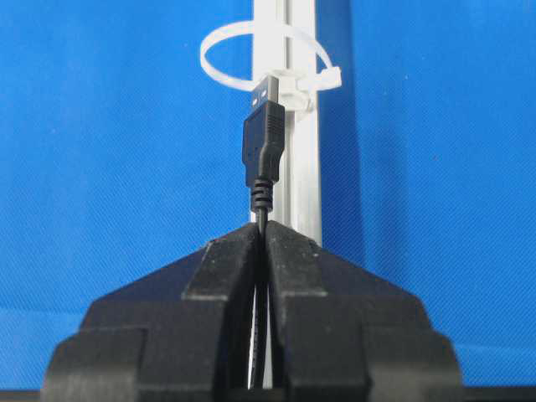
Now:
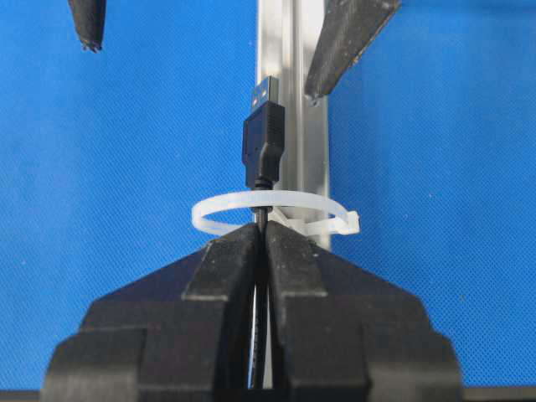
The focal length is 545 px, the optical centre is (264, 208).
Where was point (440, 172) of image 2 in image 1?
[415, 60]
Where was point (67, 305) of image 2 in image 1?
[93, 165]
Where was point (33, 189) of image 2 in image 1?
[61, 74]
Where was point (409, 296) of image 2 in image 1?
on the gripper
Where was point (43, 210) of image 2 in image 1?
[71, 91]
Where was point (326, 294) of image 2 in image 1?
on the gripper
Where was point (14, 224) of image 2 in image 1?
[46, 101]
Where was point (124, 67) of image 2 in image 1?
out of view
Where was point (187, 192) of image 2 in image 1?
[195, 76]
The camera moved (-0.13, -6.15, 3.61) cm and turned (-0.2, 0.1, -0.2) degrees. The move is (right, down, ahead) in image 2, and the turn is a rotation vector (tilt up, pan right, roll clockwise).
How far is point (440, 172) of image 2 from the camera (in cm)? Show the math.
Same point in image 1: (415, 60)
Lens distortion: small
Corrected for the turn = (415, 60) rotated by (0.2, -0.1, 0.2) degrees = (415, 59)
Parallax in y = 59 - 172 = -113 px
Pixels from centre = 59 - 208 = -149 px
Depth = (focal length * move down - pixels from centre * move ahead) / parallax = (545 * (-6.15) - (-149) * 3.61) / (-113) = (-3351.75 - (-537.89)) / (-113) = -2813.86 / (-113) = 24.9 cm
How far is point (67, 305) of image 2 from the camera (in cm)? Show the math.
Same point in image 1: (93, 165)
Lens distortion: small
Corrected for the turn = (93, 165) rotated by (0.2, -0.1, 0.2) degrees = (92, 162)
Parallax in y = 162 - 305 = -143 px
Pixels from centre = 162 - 208 = -46 px
Depth = (focal length * move down - pixels from centre * move ahead) / parallax = (545 * (-6.15) - (-46) * 3.61) / (-143) = (-3351.75 - (-166.06)) / (-143) = -3185.69 / (-143) = 22.3 cm
